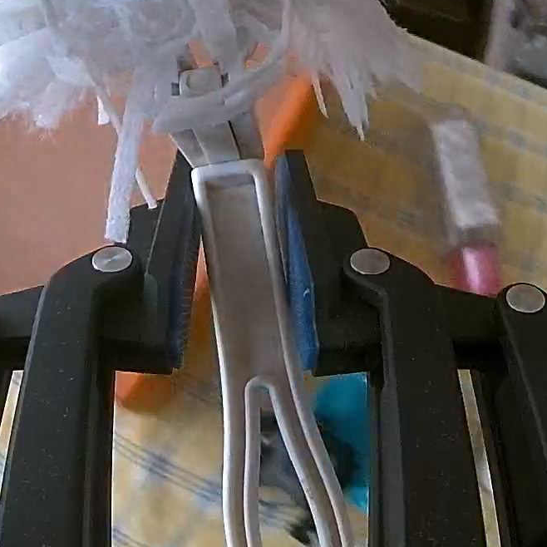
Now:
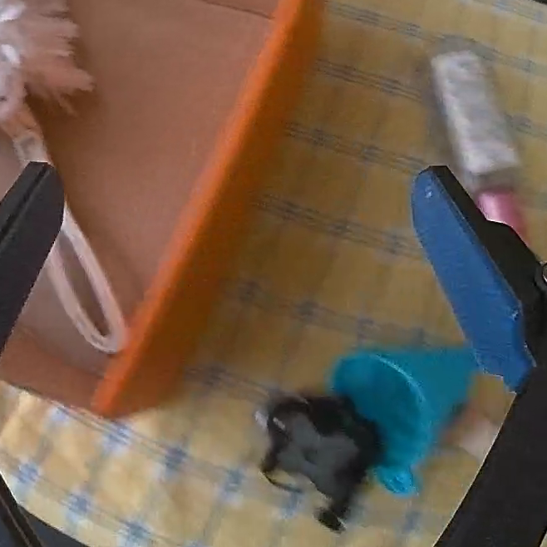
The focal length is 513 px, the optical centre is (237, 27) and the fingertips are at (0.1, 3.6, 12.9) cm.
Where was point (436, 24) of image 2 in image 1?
[434, 93]
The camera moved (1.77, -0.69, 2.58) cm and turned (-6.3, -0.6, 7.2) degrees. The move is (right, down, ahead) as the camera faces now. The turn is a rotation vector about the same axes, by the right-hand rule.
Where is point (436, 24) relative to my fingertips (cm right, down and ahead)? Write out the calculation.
Match in image 1: (434, 93)
Lens distortion: too large to triangulate
Depth: about 32.3 cm
Right of the camera: about 13.3 cm
Down from the camera: about -0.2 cm
Offset = (right, down, depth) - fingertips = (13.3, -0.2, 32.3) - (0.1, 3.6, 12.9) = (13.2, -3.8, 19.4) cm
Is that point where the fingertips would close? no
